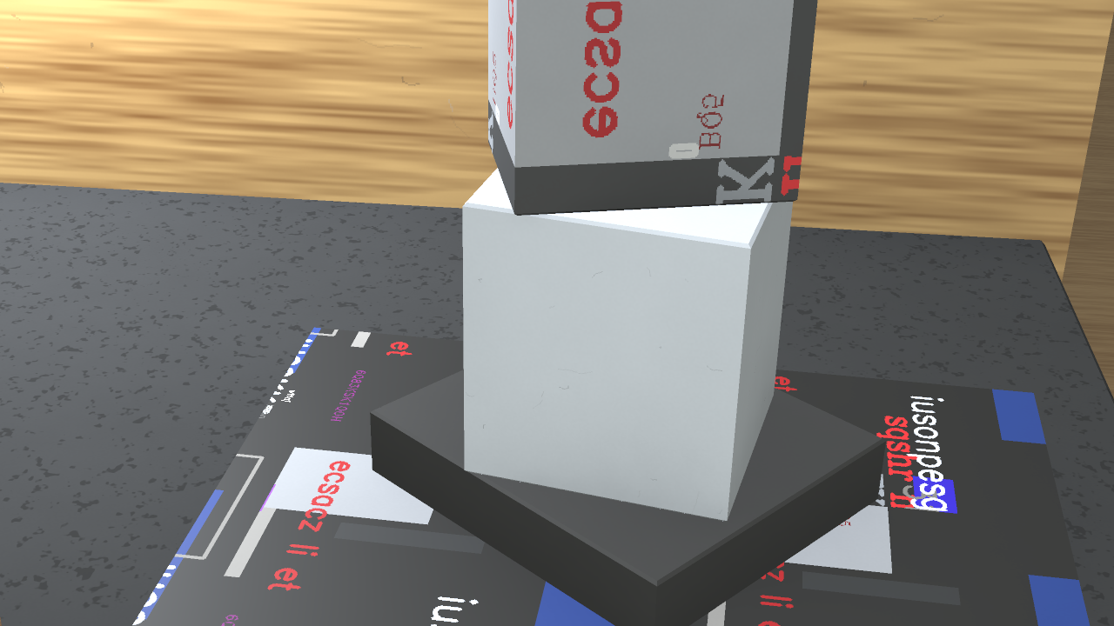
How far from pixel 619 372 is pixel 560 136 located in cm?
6.2

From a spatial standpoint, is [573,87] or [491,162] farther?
[491,162]

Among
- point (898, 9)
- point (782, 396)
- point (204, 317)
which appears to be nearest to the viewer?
point (782, 396)

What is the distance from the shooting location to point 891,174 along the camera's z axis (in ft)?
2.155

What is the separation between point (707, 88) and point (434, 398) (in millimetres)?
133

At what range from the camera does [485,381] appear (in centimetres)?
39.6

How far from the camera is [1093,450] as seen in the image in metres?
0.517

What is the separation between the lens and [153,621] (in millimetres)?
387

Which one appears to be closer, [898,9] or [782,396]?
[782,396]

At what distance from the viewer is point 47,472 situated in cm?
49.3

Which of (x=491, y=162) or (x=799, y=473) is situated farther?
(x=491, y=162)

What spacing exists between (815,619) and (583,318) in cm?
9.7

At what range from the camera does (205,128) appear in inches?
26.55

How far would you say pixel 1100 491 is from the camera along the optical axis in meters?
0.496

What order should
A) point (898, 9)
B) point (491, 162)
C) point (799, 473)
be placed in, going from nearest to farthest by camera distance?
point (799, 473)
point (898, 9)
point (491, 162)

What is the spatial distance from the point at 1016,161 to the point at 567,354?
0.333 m

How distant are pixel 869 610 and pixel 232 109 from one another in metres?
0.386

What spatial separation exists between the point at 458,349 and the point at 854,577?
16.3 cm

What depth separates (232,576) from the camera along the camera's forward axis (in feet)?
1.324

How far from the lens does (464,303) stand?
387mm

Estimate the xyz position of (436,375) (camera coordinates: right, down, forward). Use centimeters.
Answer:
(-3.8, 2.0, 49.8)

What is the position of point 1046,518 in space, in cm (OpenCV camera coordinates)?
(13.6, 5.7, 43.5)

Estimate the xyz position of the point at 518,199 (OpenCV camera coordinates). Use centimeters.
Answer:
(-0.9, -2.7, 36.6)
